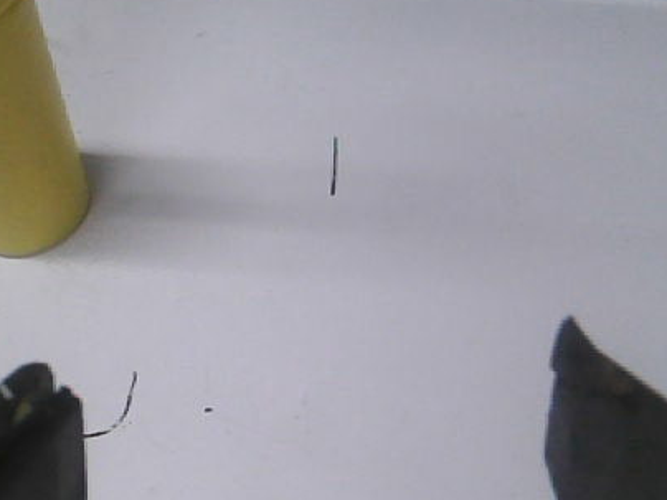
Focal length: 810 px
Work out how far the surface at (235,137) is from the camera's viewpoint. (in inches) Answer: 16.9 inches
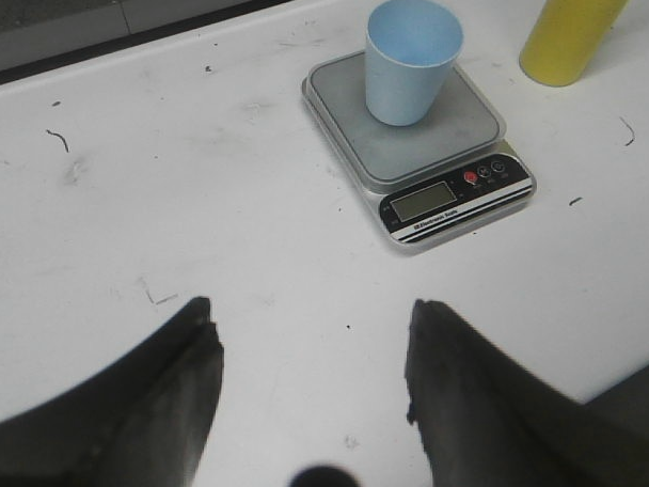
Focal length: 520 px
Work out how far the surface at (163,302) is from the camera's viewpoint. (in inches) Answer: 16.1 inches
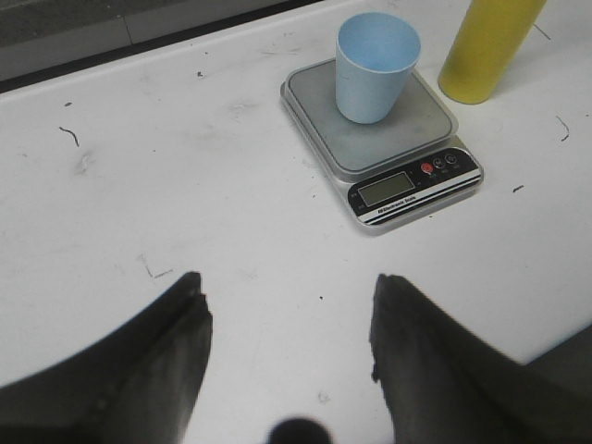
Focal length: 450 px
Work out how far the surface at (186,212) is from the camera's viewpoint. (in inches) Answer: 17.4 inches
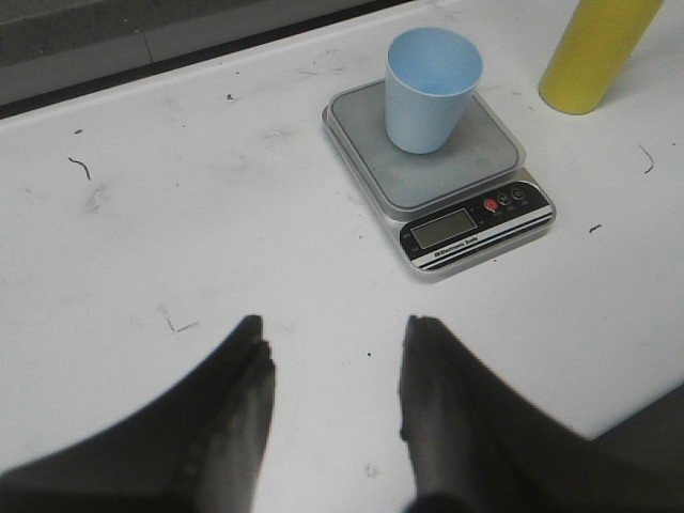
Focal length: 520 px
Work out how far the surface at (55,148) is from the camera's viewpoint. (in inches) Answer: 19.4 inches
